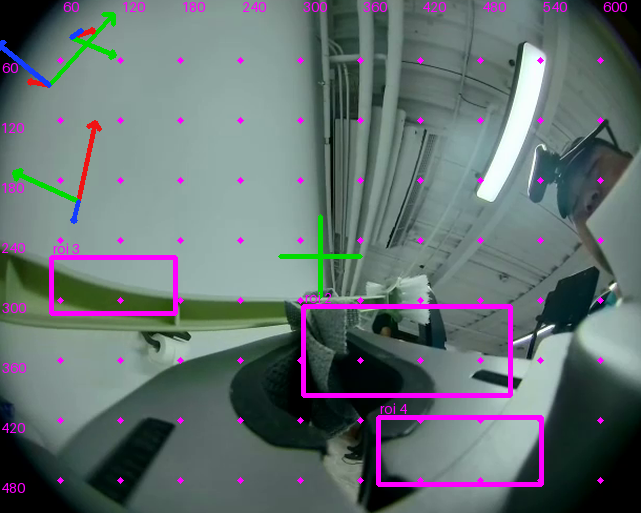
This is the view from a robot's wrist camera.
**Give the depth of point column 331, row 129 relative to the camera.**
Roughly 0.99 m from the viewpoint.

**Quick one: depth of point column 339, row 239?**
It's roughly 2.03 m from the lens.

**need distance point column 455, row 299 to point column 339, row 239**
That's roughly 2.36 m.

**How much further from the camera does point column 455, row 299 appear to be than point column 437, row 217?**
0.79 m.

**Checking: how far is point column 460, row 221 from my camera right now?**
Approximately 1.35 m.

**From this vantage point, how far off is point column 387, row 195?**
Approximately 1.30 m.

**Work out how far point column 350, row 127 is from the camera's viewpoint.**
About 0.98 m.

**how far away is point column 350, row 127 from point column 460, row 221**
The distance is about 1.46 m.

